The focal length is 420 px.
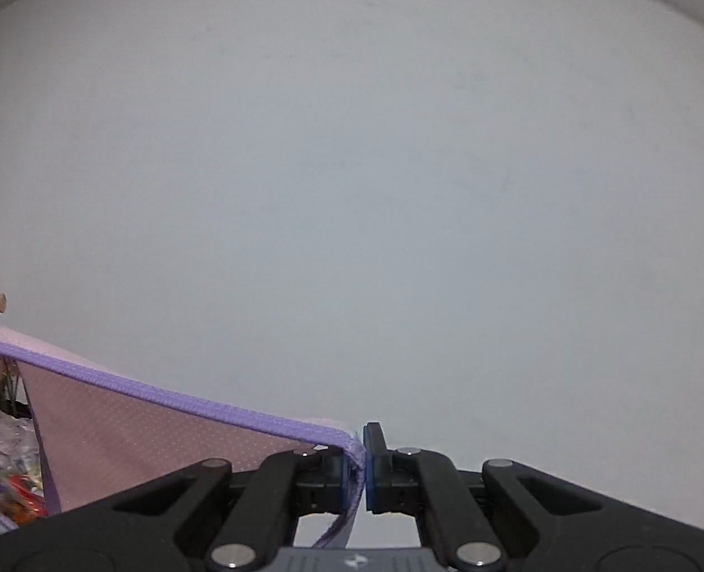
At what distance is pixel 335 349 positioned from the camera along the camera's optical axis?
581 mm

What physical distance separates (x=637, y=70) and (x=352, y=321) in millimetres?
722

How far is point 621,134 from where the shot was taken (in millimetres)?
567

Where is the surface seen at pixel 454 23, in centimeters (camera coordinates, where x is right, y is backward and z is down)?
(17.8, -62.9, -47.6)

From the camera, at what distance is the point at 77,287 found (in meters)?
0.648

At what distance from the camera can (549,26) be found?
0.615 meters

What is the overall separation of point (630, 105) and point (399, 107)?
1.371 feet

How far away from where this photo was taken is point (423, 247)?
0.583 meters

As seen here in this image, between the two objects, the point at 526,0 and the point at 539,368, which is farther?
the point at 526,0

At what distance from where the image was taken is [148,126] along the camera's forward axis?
26.39 inches

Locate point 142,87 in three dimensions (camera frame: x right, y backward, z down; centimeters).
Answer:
(-41.2, -69.0, -40.4)

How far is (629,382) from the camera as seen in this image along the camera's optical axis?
526 mm

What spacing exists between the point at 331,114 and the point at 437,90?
173 mm

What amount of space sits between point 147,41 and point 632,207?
3.231ft

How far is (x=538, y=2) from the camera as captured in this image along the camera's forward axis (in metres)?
0.627

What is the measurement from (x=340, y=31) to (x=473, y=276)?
0.489m

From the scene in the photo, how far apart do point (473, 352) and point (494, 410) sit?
90mm

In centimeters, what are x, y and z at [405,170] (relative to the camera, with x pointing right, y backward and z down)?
(7.8, -60.0, -17.2)

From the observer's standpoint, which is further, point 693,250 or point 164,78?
point 164,78

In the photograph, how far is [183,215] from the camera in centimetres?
63.4

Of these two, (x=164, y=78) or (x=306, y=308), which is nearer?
(x=306, y=308)
